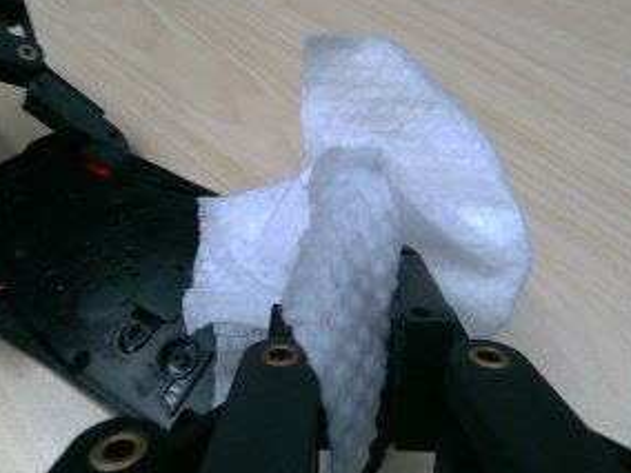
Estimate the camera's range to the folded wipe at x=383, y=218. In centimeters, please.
8.8 centimeters

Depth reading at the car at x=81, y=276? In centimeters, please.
13.7 centimeters

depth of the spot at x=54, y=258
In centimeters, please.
14.1 centimeters

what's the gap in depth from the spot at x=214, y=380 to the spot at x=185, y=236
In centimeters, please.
3.9 centimeters

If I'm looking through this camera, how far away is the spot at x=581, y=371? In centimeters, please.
14.8 centimeters

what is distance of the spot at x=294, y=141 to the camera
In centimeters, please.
21.0 centimeters

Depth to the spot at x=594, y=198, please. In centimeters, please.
18.7 centimeters

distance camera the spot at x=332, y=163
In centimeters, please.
9.4 centimeters

